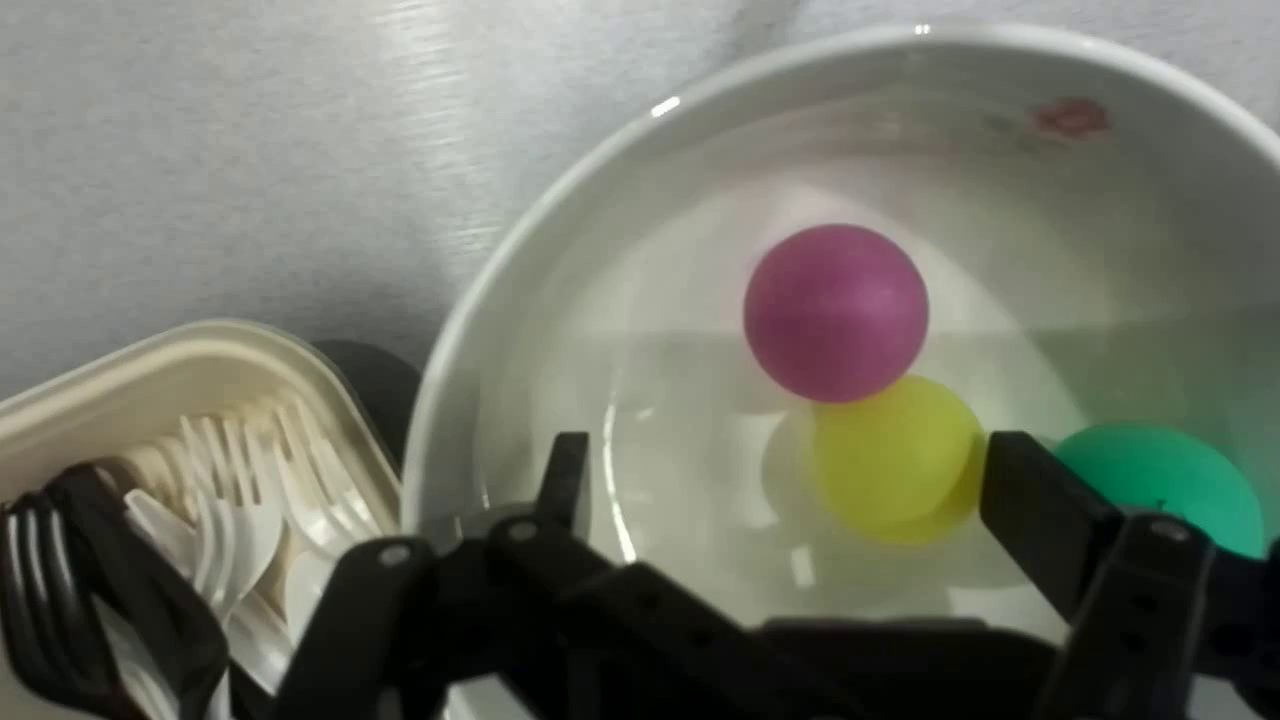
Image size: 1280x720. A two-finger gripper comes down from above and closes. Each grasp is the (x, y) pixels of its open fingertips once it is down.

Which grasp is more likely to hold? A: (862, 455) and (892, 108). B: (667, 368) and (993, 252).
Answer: B

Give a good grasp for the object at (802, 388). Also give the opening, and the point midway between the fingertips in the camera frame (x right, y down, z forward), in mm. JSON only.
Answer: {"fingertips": [[715, 379], [923, 208]], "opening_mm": 58, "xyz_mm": [38, -14, 163]}

